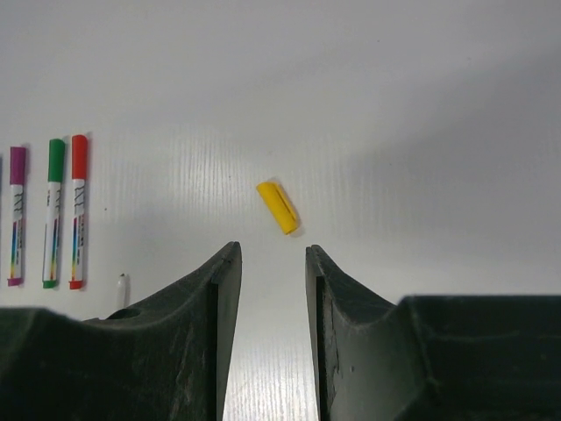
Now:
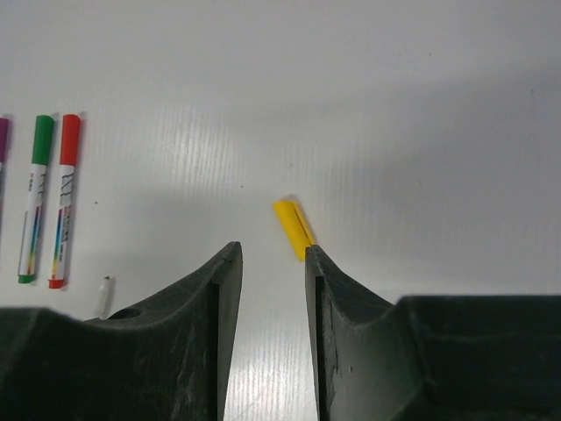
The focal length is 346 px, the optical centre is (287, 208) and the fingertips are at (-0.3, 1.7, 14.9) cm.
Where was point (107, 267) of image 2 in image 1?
[120, 265]
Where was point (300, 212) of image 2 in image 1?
[282, 191]
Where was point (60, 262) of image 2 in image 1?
[78, 265]
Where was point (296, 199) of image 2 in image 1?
[278, 181]
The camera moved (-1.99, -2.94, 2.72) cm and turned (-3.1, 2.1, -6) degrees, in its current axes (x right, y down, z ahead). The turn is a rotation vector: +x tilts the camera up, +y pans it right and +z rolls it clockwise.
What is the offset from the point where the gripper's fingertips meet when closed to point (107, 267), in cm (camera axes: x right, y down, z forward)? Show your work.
Match in image 1: (120, 265)
Lens distortion: small
Corrected for the turn = (120, 265) rotated by (3.1, -2.1, 6) degrees = (101, 228)
Parallax in y = 228 - 267 = -39 px
Pixels from centre = 228 - 208 = 20 px
Depth = (focal length * move down - pixels from centre * move ahead) / parallax = (346 * (-2.94) - 20 * 2.72) / (-39) = (-1017.24 - 54.4) / (-39) = -1071.64 / (-39) = 27.5 cm
Right of the camera = (x - centre x) * depth / focal length = (107 - 287) * 27.5 / 346 = -14.3 cm
Down from the camera = (y - centre y) * depth / focal length = (267 - 208) * 27.5 / 346 = 4.7 cm
From the fingertips = (right, down, depth) - fingertips = (-14.3, 4.7, 27.5) - (-0.3, 1.7, 14.9) = (-14.0, 3.0, 12.6) cm
Would the fingertips close on that exact spot? no
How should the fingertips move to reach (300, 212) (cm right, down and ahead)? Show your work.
Match in image 1: (282, 191)
Lens distortion: small
Corrected for the turn = (282, 191) rotated by (3.1, -2.1, 6) degrees = (272, 171)
Parallax in y = 171 - 212 = -41 px
Pixels from centre = 171 - 208 = -37 px
Depth = (focal length * move down - pixels from centre * move ahead) / parallax = (346 * (-2.94) - (-37) * 2.72) / (-41) = (-1017.24 - (-100.64)) / (-41) = -916.6 / (-41) = 22.4 cm
Right of the camera = (x - centre x) * depth / focal length = (300 - 287) * 22.4 / 346 = 0.8 cm
Down from the camera = (y - centre y) * depth / focal length = (212 - 208) * 22.4 / 346 = 0.3 cm
From the fingertips = (right, down, depth) - fingertips = (0.8, 0.3, 22.4) - (-0.3, 1.7, 14.9) = (1.1, -1.4, 7.5) cm
Would the fingertips close on that exact spot? no
